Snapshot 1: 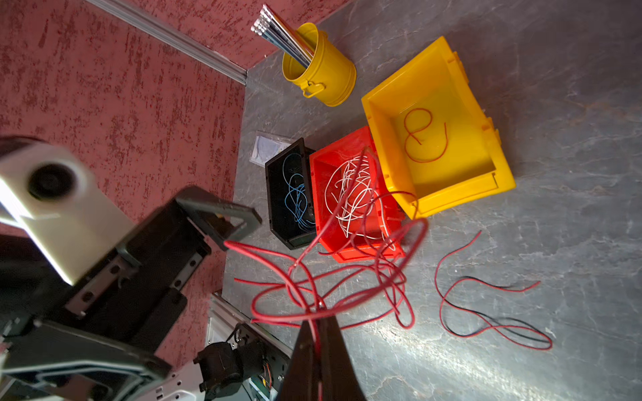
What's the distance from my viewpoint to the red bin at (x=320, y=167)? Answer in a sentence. The camera sees the red bin at (x=320, y=167) at a depth of 16 in.
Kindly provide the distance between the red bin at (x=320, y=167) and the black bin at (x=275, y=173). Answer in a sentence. Between the red bin at (x=320, y=167) and the black bin at (x=275, y=173), the distance is 5 in.
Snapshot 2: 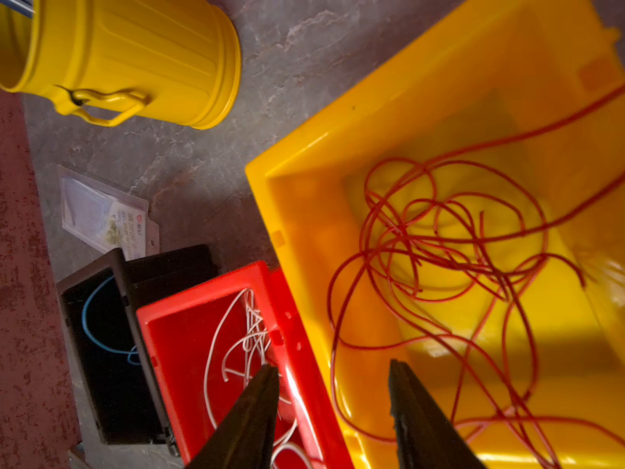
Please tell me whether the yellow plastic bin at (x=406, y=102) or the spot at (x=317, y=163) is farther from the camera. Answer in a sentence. Between the spot at (x=317, y=163) and the yellow plastic bin at (x=406, y=102), the one that lies farther from the camera is the spot at (x=317, y=163).
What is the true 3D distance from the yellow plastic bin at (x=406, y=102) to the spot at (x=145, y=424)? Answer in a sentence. The distance separating the yellow plastic bin at (x=406, y=102) and the spot at (x=145, y=424) is roughly 14 in.
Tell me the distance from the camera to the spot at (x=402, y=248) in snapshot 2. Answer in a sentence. The z-distance from the camera to the spot at (x=402, y=248) in snapshot 2 is 6 in.
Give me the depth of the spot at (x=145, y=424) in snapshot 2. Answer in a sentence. The spot at (x=145, y=424) in snapshot 2 lies at roughly 11 in from the camera.
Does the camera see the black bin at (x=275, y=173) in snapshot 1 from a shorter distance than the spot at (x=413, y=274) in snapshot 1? no
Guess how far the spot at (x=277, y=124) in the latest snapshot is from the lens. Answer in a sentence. The range from the camera to the spot at (x=277, y=124) in the latest snapshot is 8 in.
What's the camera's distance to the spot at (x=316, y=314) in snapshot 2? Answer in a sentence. Seen from the camera, the spot at (x=316, y=314) in snapshot 2 lies at a depth of 5 in.
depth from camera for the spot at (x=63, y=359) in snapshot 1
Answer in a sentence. Relative to the camera, the spot at (x=63, y=359) in snapshot 1 sits at a depth of 4 in.
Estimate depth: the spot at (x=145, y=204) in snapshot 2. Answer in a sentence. Measured from the camera, the spot at (x=145, y=204) in snapshot 2 is 12 in away.
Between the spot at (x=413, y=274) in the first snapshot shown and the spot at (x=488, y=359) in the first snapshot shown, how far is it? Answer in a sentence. Taking depth into account, the spot at (x=488, y=359) in the first snapshot shown and the spot at (x=413, y=274) in the first snapshot shown are 5 in apart.
